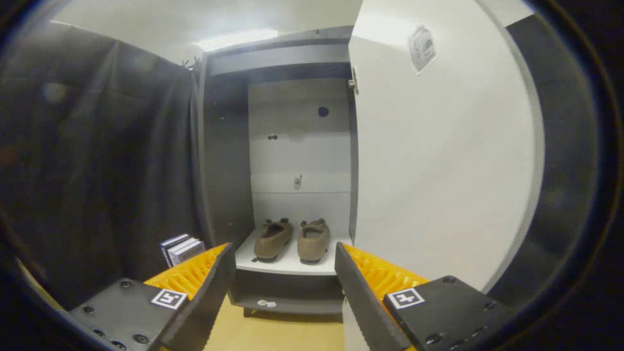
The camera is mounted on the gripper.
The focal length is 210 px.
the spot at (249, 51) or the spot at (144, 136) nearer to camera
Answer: the spot at (249, 51)
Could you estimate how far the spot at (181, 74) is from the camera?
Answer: 39.1 inches
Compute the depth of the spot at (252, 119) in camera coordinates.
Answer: 27.4 inches
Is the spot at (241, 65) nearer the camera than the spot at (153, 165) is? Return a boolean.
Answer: true
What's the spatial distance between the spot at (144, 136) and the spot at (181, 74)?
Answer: 22.0 inches
